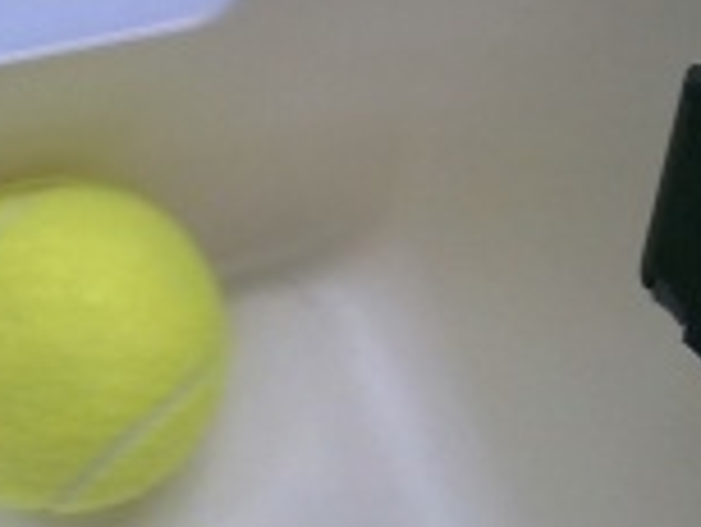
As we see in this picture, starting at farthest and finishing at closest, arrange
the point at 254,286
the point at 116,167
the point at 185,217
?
the point at 254,286 > the point at 185,217 > the point at 116,167

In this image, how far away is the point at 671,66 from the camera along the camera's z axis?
148 mm

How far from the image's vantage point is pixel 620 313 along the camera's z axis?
7.33 inches

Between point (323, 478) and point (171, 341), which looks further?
point (323, 478)

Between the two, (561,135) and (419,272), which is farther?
(419,272)

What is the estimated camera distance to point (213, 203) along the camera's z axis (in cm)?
22.0

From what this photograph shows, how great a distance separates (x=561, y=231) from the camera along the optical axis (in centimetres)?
19.1

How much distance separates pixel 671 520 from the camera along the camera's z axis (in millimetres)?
187

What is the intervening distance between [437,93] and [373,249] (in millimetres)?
57

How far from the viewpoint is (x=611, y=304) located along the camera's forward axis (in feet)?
0.61

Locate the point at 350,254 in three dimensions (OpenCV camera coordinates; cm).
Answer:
(-0.1, -0.2, 24.7)

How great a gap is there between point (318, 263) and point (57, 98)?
8.8 centimetres

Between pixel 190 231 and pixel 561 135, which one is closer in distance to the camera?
pixel 561 135

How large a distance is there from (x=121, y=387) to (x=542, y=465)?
0.298 feet

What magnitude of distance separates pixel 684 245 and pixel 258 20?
3.90 inches

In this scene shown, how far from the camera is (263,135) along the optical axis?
0.21 m

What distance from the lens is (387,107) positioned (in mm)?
206

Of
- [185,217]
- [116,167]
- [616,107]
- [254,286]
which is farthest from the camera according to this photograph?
[254,286]

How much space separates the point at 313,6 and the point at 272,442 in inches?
4.00

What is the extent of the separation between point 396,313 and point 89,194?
3.46 inches

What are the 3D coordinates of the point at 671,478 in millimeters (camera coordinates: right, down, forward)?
(54, 37, 186)

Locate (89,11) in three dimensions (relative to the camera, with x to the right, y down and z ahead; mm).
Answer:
(-68, -66, 250)

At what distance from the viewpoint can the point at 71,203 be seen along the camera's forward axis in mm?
179
